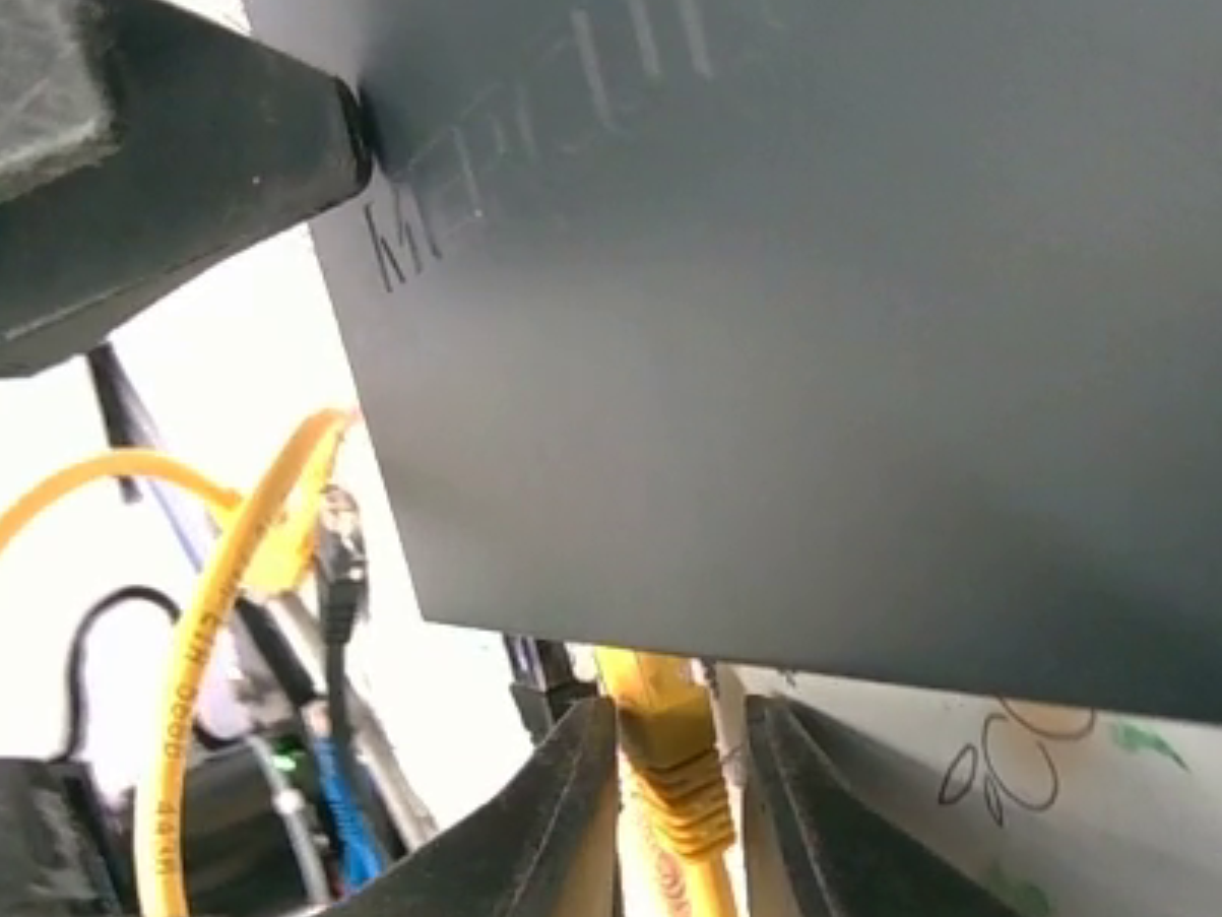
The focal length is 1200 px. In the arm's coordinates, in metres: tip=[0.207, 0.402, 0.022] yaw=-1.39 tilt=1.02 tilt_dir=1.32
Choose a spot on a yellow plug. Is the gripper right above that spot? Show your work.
Yellow plug: pixel (668, 711)
Spot straight below the gripper: (681, 727)
Offset right in the image ≈ 0.001 m
Offset up in the image ≈ 0.004 m
Image right, in the arm's axes = (cos(yaw), sin(yaw)) = (cos(-1.39), sin(-1.39)) = (0.180, -0.984)
Image up, in the arm's axes = (-sin(yaw), cos(yaw)) = (0.984, 0.180)
Move = offset right × image right + offset up × image up = 0.001 × (0.180, -0.984) + 0.004 × (0.984, 0.180) = (0.004, 0.000) m
New position = tip + move = (0.207, 0.402) + (0.004, 0.000) = (0.211, 0.402) m
Distance to move = √(0.004² + 0.000²) = 0.004 m
Lined up (within 0.02 m)? 0.004 < 0.02, so yes
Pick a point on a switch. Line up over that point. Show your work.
Switch: pixel (1086, 226)
Spot straight below the gripper: (681, 727)
Offset right in the image ≈ 0.062 m
Offset up in the image ≈ 0.075 m
Image right, in the arm's axes = (cos(yaw), sin(yaw)) = (cos(-1.39), sin(-1.39)) = (0.180, -0.984)
Image up, in the arm's axes = (-sin(yaw), cos(yaw)) = (0.984, 0.180)
Move = offset right × image right + offset up × image up = 0.062 × (0.180, -0.984) + 0.075 × (0.984, 0.180) = (0.085, -0.048) m
New position = tip + move = (0.207, 0.402) + (0.085, -0.048) = (0.292, 0.354) m
Distance to move = √(0.085² + (-0.048)²) = 0.098 m
Lined up to begin with (within 0.02 m)? 0.098 ≥ 0.02, so no
